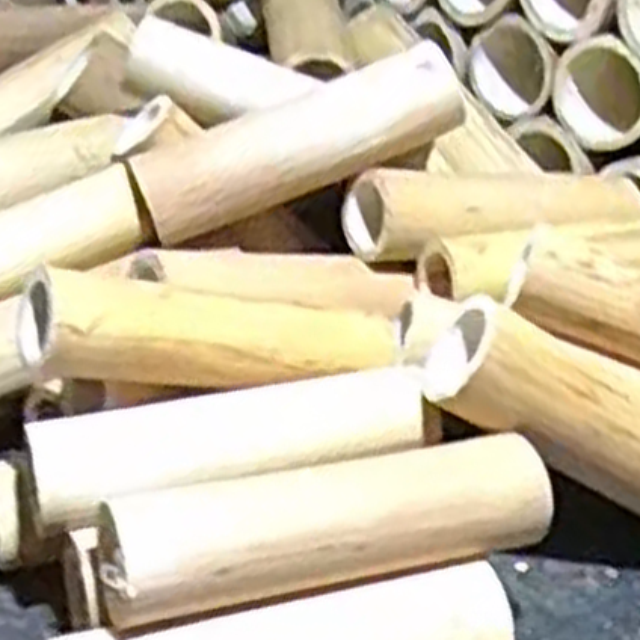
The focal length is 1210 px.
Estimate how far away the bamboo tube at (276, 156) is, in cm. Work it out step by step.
Edge pixels: (144, 205), (460, 82)
True size ≈ 18.4 cm
Size in pixels = √((460 - 144)² + (205 - 82)²) = 339 px
Distance = focal length · true size / size in pixels = 1210 · 18.4 / 339 = 65.7 cm
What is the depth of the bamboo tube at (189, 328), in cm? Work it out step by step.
Edge pixels: (30, 318), (398, 350)
True size ≈ 16.7 cm
Size in pixels = √((398 - 30)² + (350 - 318)²) = 369 px
Distance = focal length · true size / size in pixels = 1210 · 16.7 / 369 = 54.8 cm
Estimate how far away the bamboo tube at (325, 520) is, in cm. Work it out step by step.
Edge pixels: (99, 568), (549, 475)
True size ≈ 18.4 cm
Size in pixels = √((549 - 99)² + (568 - 475)²) = 460 px
Distance = focal length · true size / size in pixels = 1210 · 18.4 / 460 = 48.4 cm
